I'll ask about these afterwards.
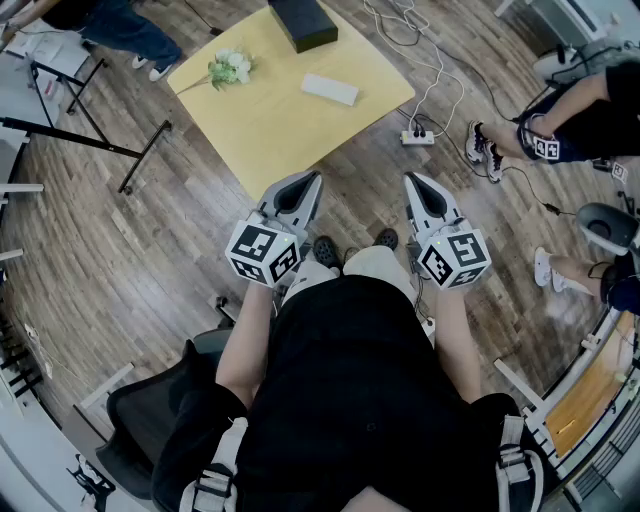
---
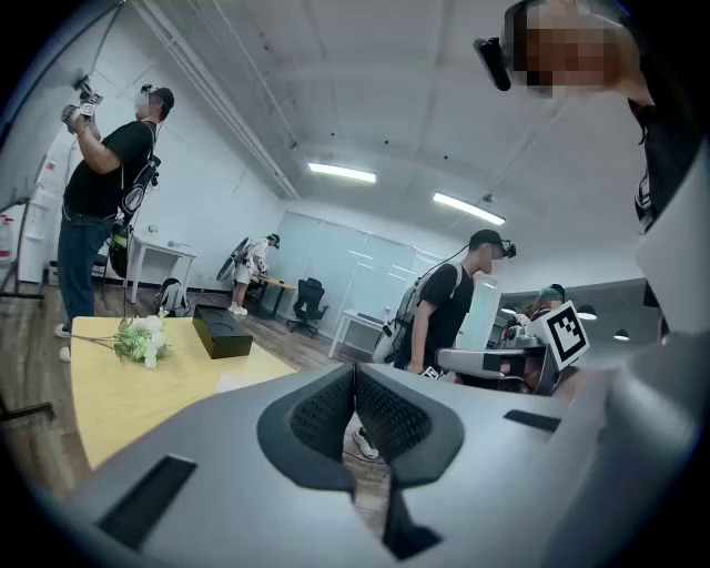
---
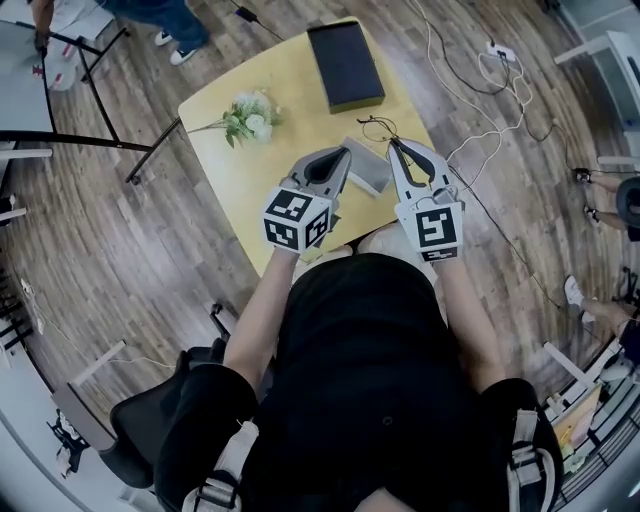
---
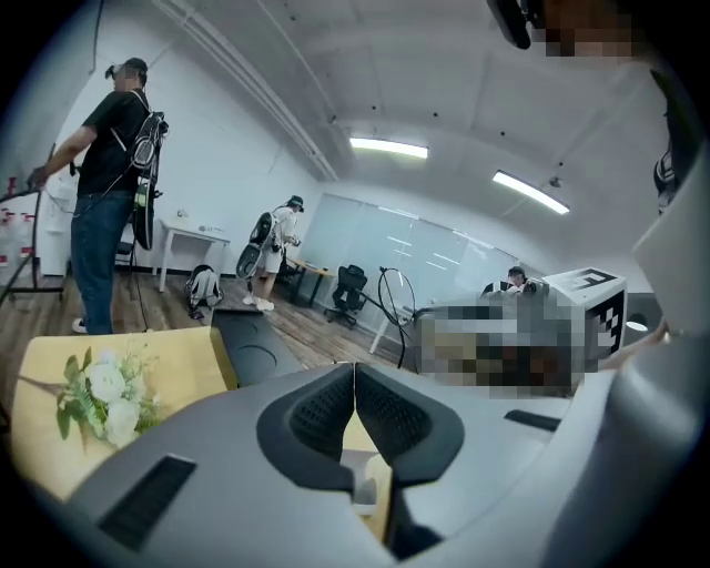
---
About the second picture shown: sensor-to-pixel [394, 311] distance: 350.5 centimetres
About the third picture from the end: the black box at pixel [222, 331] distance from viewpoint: 48.2 centimetres
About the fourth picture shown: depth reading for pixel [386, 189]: 349.4 centimetres
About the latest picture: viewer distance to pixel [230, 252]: 258.7 centimetres
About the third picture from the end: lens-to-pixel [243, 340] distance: 51.7 centimetres
